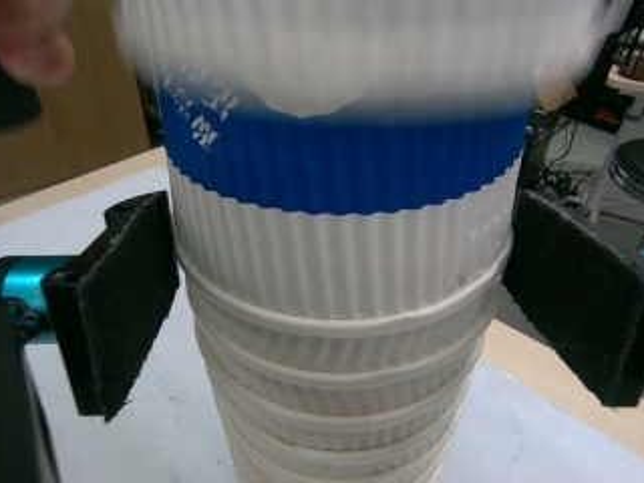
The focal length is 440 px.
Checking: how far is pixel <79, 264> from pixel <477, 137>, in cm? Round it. About 7 centimeters apart.
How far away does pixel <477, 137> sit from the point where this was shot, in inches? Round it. 3 inches or so.
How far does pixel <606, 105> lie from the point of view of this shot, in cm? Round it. The depth is 244 centimeters.
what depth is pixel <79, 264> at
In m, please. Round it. Looks like 0.07 meters.
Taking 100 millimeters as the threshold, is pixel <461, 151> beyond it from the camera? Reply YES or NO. NO
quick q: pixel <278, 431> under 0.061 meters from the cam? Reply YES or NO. NO
